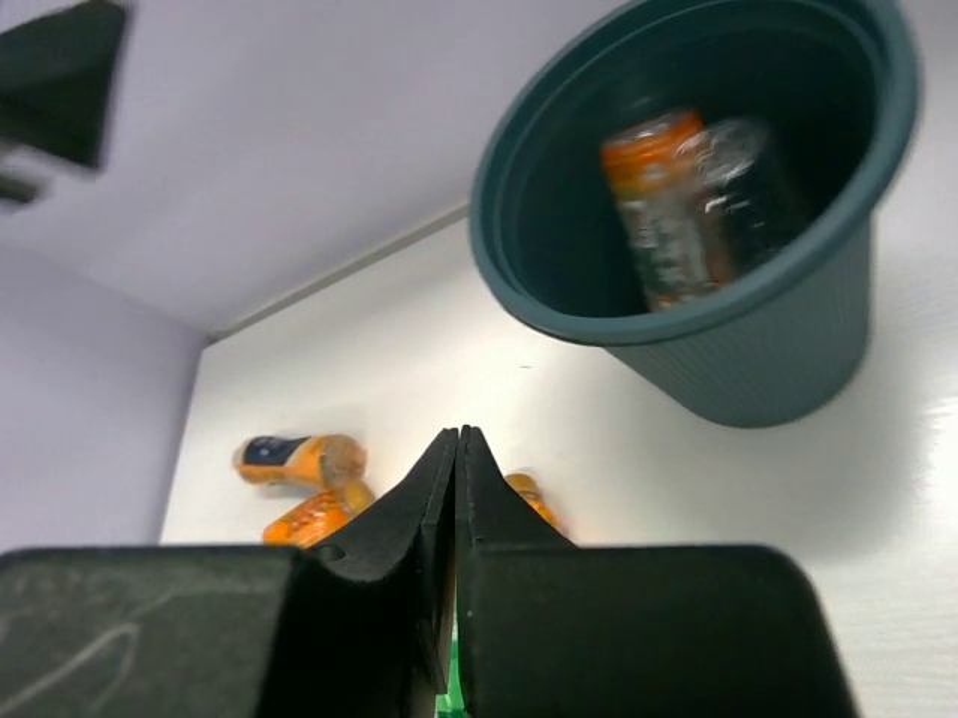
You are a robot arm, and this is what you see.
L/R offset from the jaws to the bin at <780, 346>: 16.0 cm to the right
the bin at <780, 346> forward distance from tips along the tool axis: 12.0 cm
